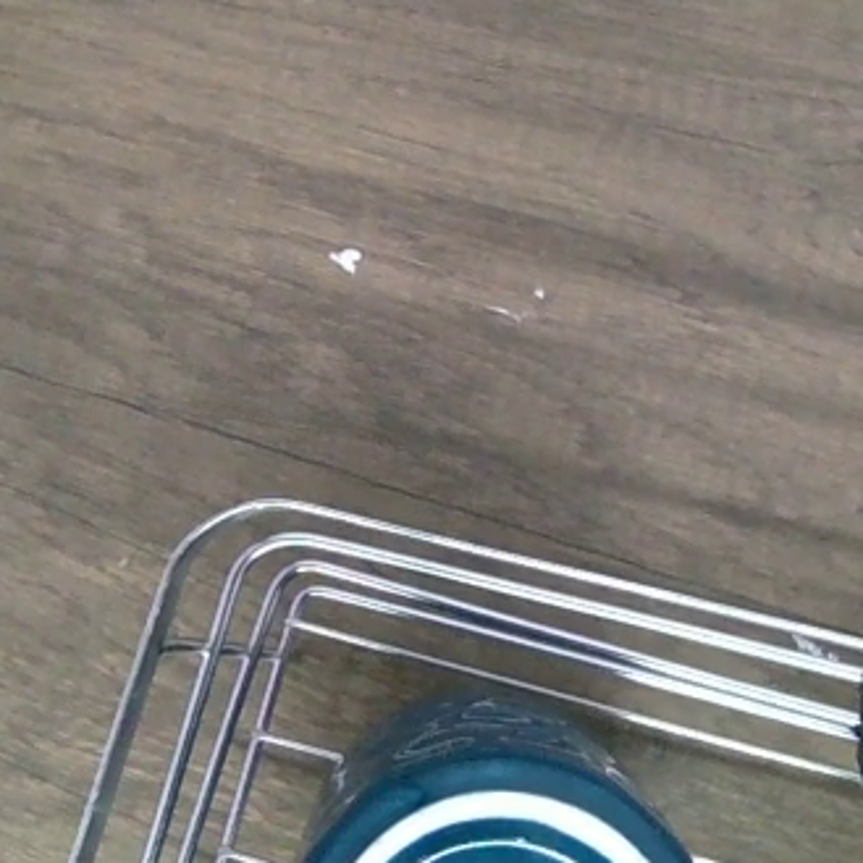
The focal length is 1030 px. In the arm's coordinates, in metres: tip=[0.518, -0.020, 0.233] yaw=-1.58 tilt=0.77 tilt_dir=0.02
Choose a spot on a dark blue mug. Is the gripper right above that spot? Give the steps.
Dark blue mug: pixel (481, 819)
Going straight down, the gripper lands at: (403, 679)
Offset right in the image ≈ 0.014 m
Offset up in the image ≈ -0.023 m
Image right, in the arm's axes = (cos(yaw), sin(yaw)) = (cos(-1.58), sin(-1.58)) = (-0.009, -1.000)
Image up, in the arm's axes = (-sin(yaw), cos(yaw)) = (1.000, -0.009)
Move = offset right × image right + offset up × image up = 0.014 × (-0.009, -1.000) + (-0.023) × (1.000, -0.009) = (-0.023, -0.014) m
Target = tip + move = (0.518, -0.020) + (-0.023, -0.014) = (0.495, -0.034) m
Distance to move = √((-0.023)² + (-0.014)²) = 0.027 m
Lined up (within 0.02 m)? 0.027 ≥ 0.02, so no
